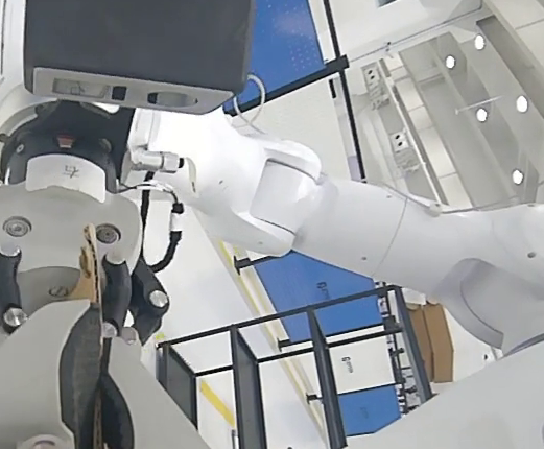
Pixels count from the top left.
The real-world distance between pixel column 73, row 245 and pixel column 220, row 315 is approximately 334.1 centimetres.
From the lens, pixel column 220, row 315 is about 347.9 centimetres away.
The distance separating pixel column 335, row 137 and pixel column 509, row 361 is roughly 346.8 centimetres.
